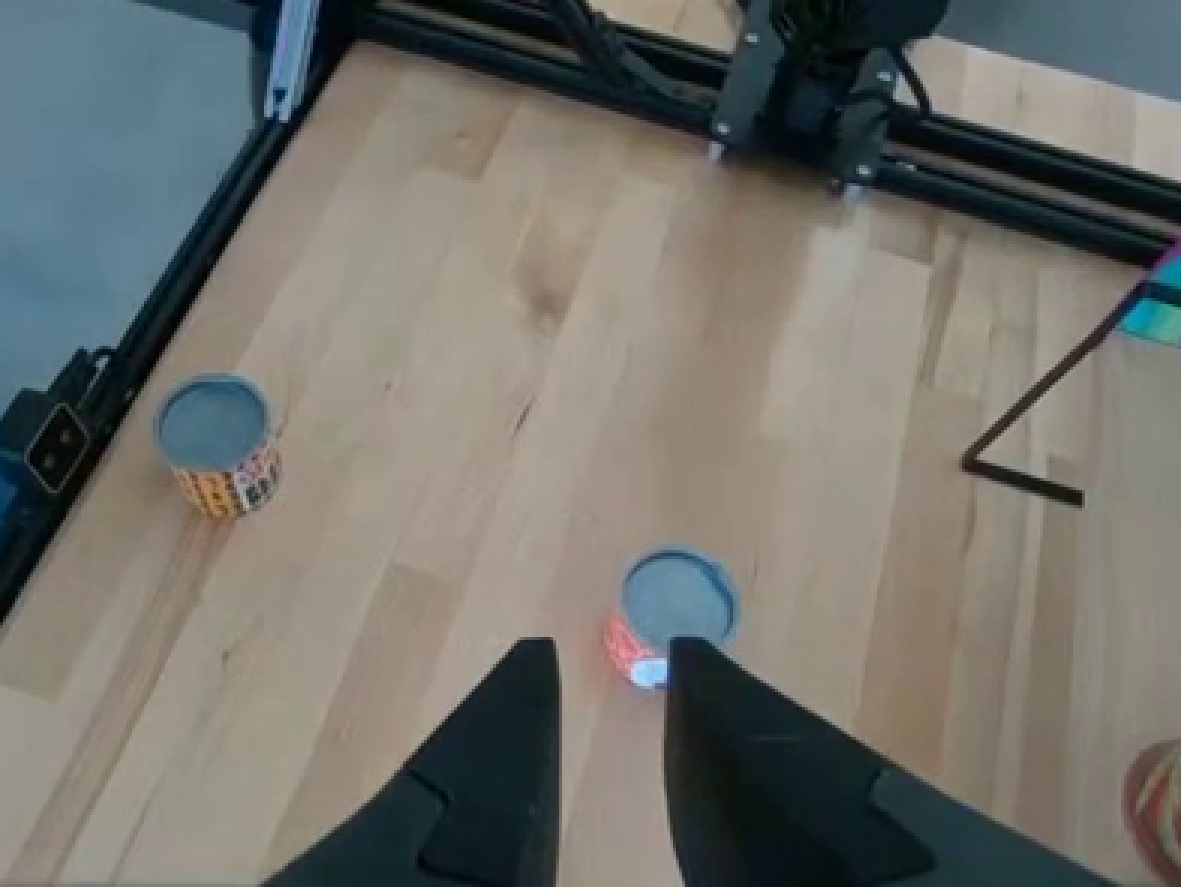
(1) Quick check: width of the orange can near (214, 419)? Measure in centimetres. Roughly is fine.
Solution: 6 centimetres
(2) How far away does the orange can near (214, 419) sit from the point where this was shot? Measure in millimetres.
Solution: 547 millimetres
